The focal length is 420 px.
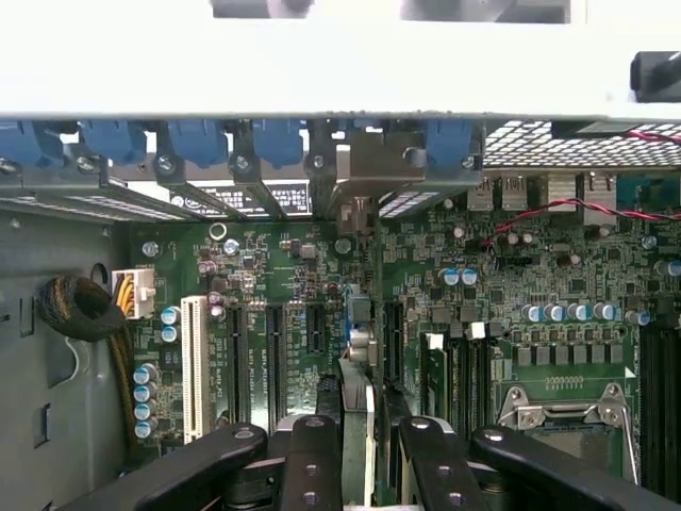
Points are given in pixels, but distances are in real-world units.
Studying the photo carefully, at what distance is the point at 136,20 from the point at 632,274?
10.18 inches

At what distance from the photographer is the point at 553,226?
0.226m

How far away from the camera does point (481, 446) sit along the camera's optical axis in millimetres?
98

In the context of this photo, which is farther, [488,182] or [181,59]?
[488,182]

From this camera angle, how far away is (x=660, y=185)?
0.733 feet

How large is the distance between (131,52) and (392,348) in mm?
180

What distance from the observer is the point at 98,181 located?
0.363ft

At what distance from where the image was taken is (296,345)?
0.220 meters

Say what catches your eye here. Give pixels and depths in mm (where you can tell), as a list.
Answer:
- gpu [359, 352]
- motherboard [278, 267]: 220 mm

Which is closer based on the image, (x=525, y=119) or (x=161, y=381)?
(x=525, y=119)

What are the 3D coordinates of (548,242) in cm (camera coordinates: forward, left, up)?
(22.7, -11.4, 1.0)

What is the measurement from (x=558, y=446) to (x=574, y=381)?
36mm

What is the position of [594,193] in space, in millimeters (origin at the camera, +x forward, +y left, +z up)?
(198, -122, 32)

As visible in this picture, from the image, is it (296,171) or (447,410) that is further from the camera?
(447,410)

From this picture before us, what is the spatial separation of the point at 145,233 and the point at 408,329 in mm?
146

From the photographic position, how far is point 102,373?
20.0 centimetres

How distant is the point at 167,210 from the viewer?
17.2cm

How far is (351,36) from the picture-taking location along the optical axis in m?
0.071
